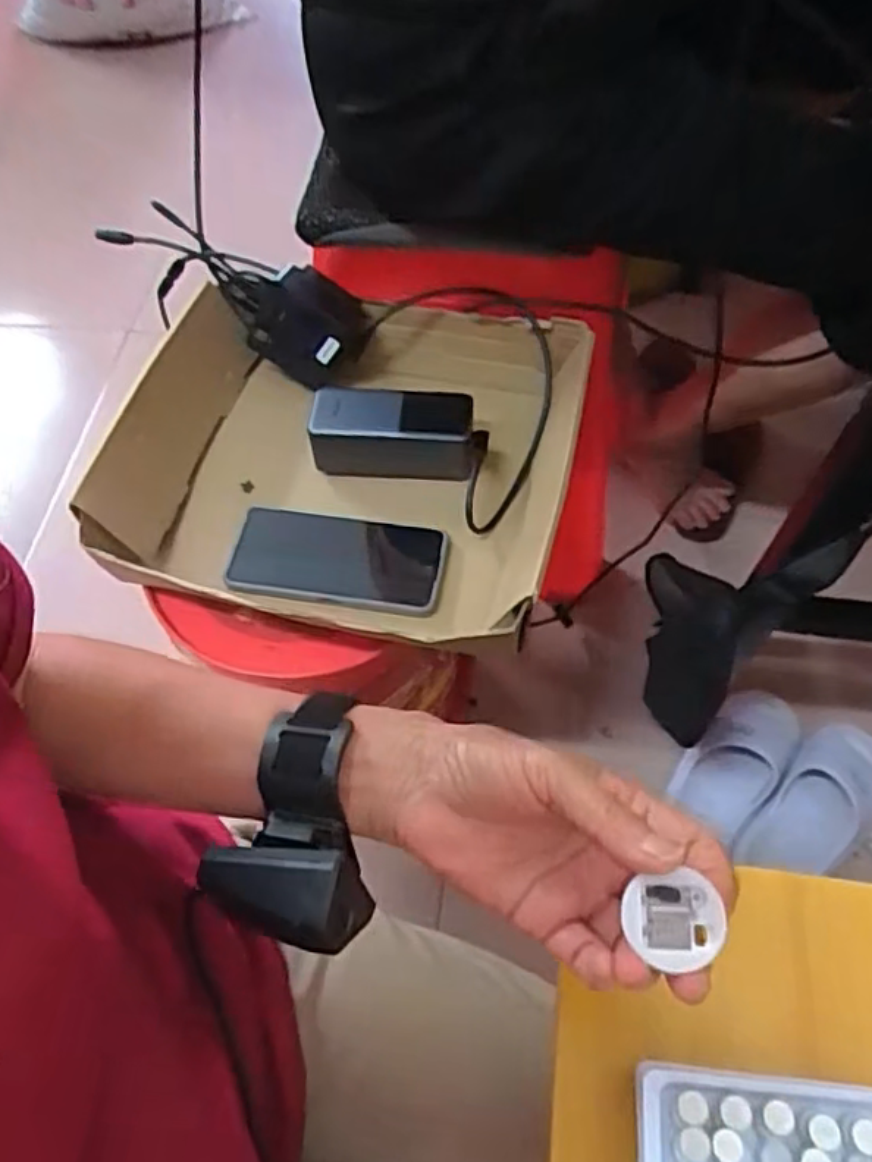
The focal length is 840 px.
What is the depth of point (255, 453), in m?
0.644
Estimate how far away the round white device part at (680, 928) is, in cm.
28.1
